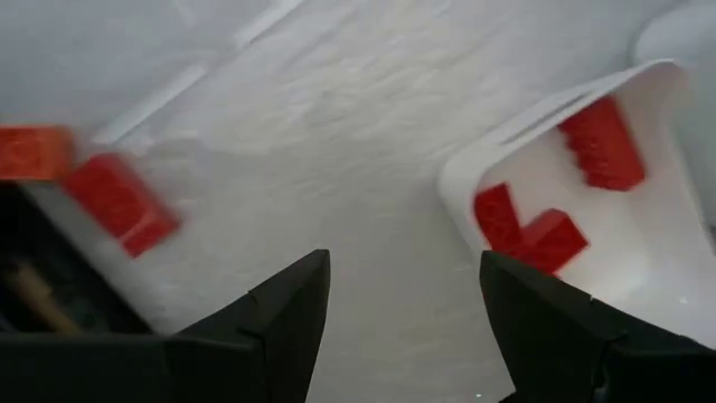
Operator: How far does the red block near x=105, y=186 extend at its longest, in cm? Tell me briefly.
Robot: Looks like 6.5 centimeters.
